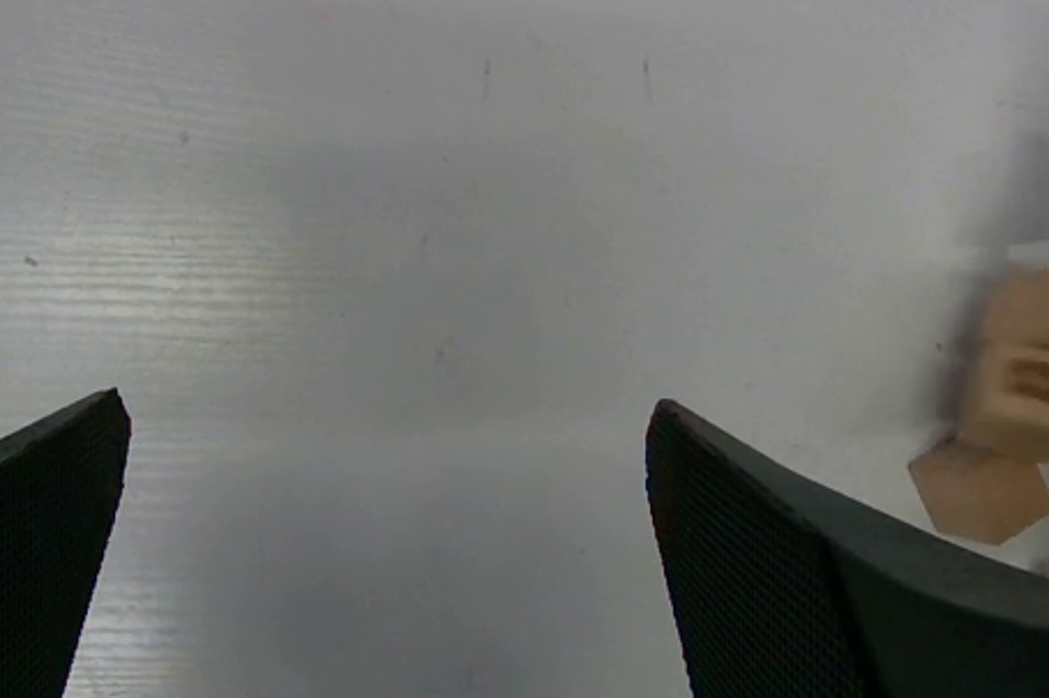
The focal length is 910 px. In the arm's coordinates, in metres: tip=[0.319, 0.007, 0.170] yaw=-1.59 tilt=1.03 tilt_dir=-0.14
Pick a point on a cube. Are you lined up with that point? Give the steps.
Cube: pixel (980, 494)
Going straight down, the gripper lands at: (307, 417)
Error right in the picture ≈ 0.254 m
Error up in the picture ≈ -0.026 m
Picture right, in the arm's axes = (cos(yaw), sin(yaw)) = (cos(-1.59), sin(-1.59)) = (-0.019, -1.000)
Picture up, in the arm's axes = (-sin(yaw), cos(yaw)) = (1.000, -0.019)
Move = error right · picture right + error up · picture up = 0.254 · (-0.019, -1.000) + (-0.026) · (1.000, -0.019) = (-0.031, -0.254) m
New position = tip + move = (0.319, 0.007) + (-0.031, -0.254) = (0.288, -0.247) m
Length of the move = √((-0.031)² + (-0.254)²) = 0.256 m
Lined up (within 0.02 m)? 0.256 ≥ 0.02, so no
